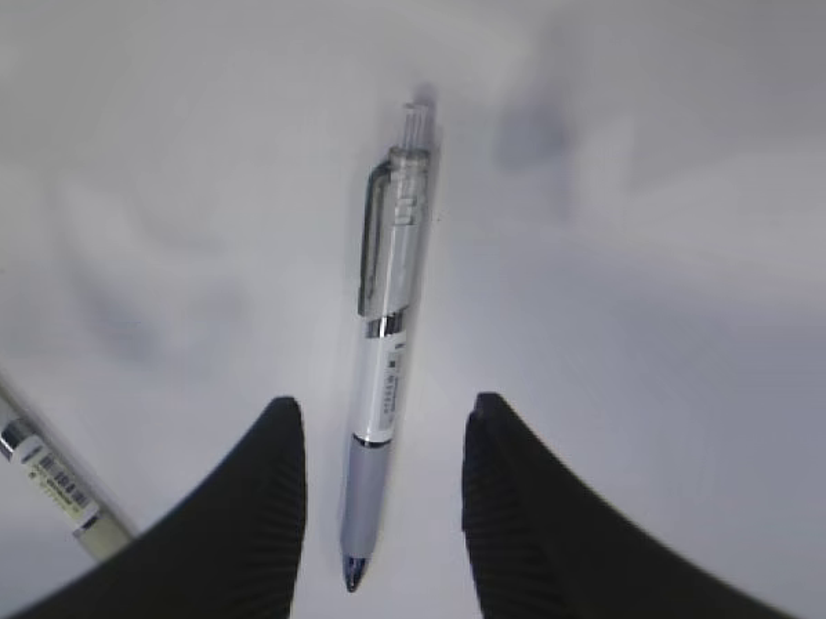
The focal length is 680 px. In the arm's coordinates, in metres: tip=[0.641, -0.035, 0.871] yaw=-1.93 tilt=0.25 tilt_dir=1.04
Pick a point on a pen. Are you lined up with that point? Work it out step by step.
Pen: pixel (398, 181)
Where the gripper would land: (440, 268)
Gap right in the image: about -0.012 m
Gap up in the image: about 0.024 m
Image right, in the arm's axes = (cos(yaw), sin(yaw)) = (cos(-1.93), sin(-1.93)) = (-0.352, -0.936)
Image up, in the arm's axes = (-sin(yaw), cos(yaw)) = (0.936, -0.352)
Move = gap right * image right + gap up * image up = -0.012 * (-0.352, -0.936) + 0.024 * (0.936, -0.352) = (0.027, 0.003) m
Goal = tip + move = (0.641, -0.035) + (0.027, 0.003) = (0.668, -0.032) m
Distance to move = sqrt(0.027^2 + 0.003^2) = 0.027 m
Lined up (within 0.02 m)? 0.027 >= 0.02, so no
